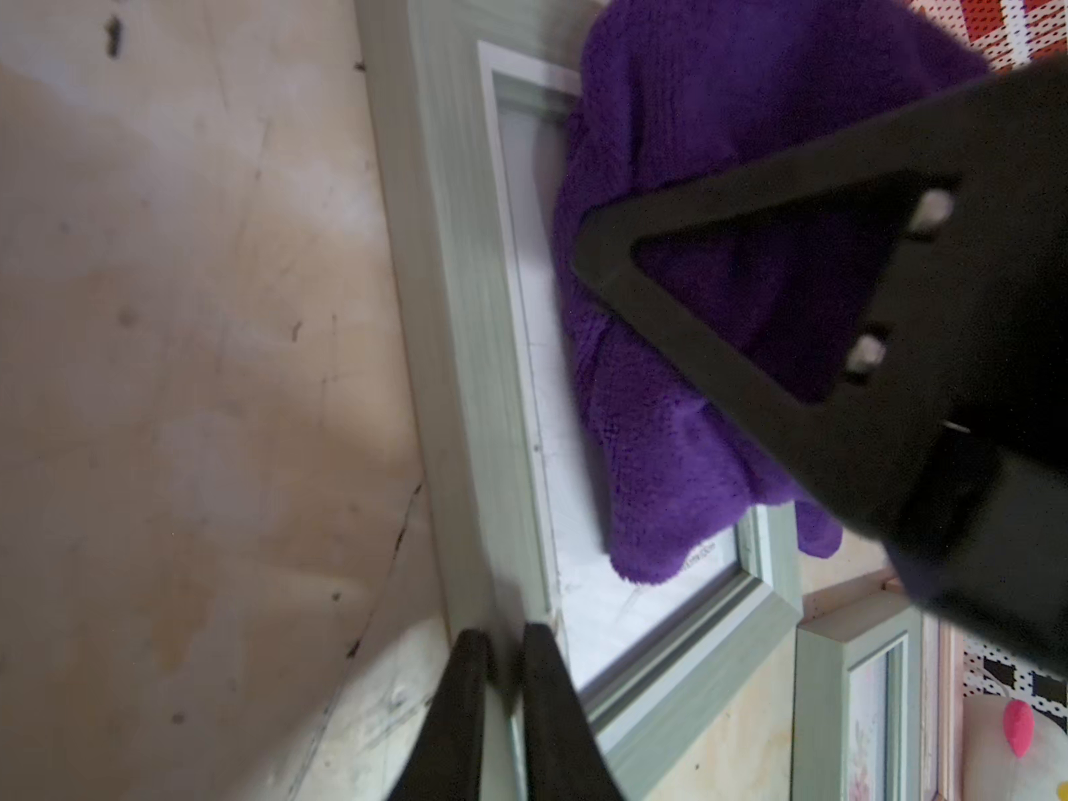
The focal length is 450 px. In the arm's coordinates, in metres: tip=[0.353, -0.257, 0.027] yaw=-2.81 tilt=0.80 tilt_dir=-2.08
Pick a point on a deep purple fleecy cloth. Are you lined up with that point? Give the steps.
Deep purple fleecy cloth: pixel (713, 81)
Going straight down, the gripper lands at: (497, 649)
Gap right in the picture ≈ 0.030 m
Gap up in the picture ≈ 0.109 m
Picture right, in the arm's axes = (cos(yaw), sin(yaw)) = (cos(-2.81), sin(-2.81)) = (-0.946, -0.326)
Picture up, in the arm's axes = (-sin(yaw), cos(yaw)) = (0.326, -0.946)
Move = gap right × picture right + gap up × picture up = 0.030 × (-0.946, -0.326) + 0.109 × (0.326, -0.946) = (0.007, -0.113) m
Goal = tip + move = (0.353, -0.257) + (0.007, -0.113) = (0.360, -0.370) m
Distance to move = √(0.007² + (-0.113)²) = 0.113 m
Lined up (within 0.02 m)? 0.113 ≥ 0.02, so no
